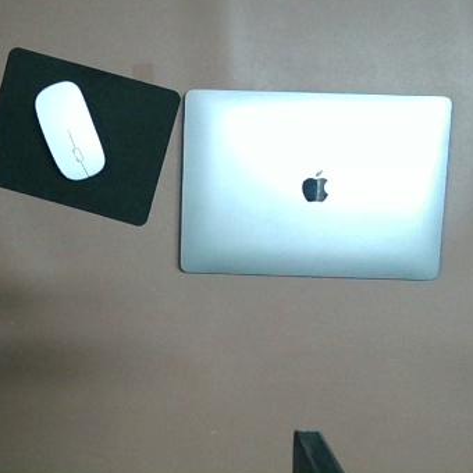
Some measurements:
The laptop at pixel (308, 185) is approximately 21.0cm in width.
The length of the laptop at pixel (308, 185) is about 30.3cm.
